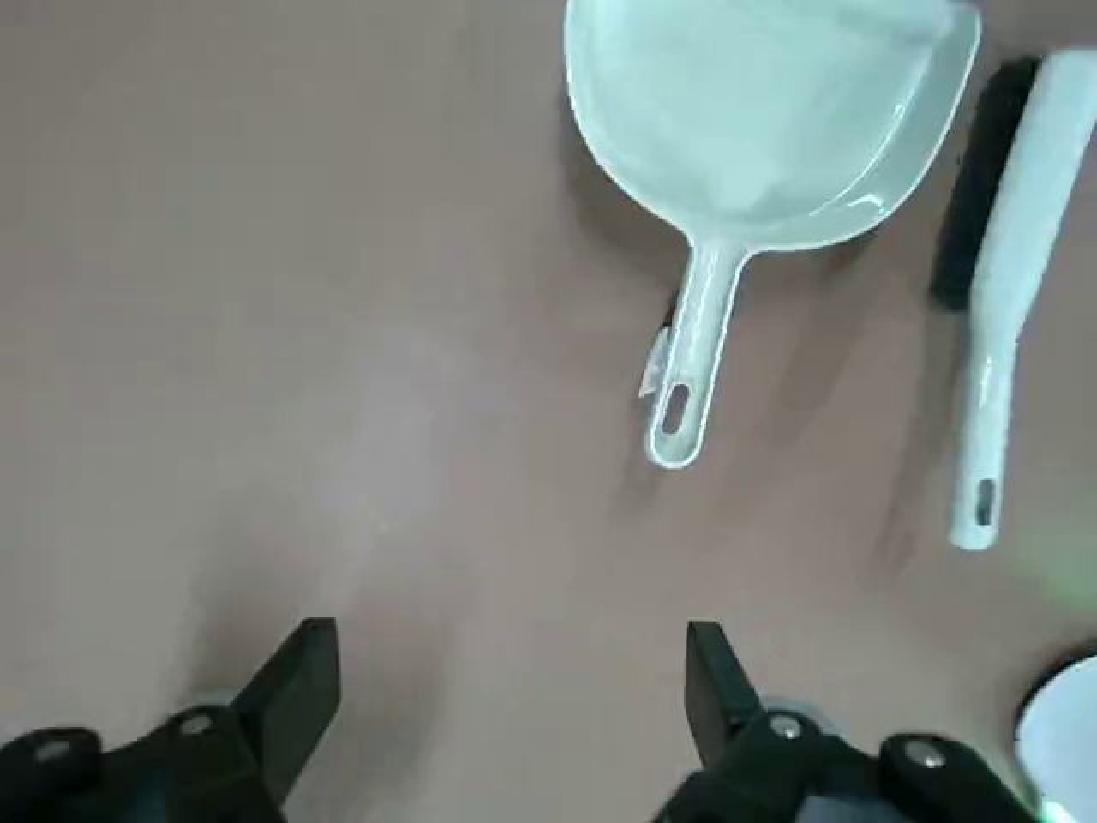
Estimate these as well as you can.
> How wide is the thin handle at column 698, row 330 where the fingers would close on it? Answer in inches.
roughly 1.2 in
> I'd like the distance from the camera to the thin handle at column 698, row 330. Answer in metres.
roughly 0.369 m
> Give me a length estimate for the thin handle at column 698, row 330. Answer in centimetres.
roughly 12.8 cm
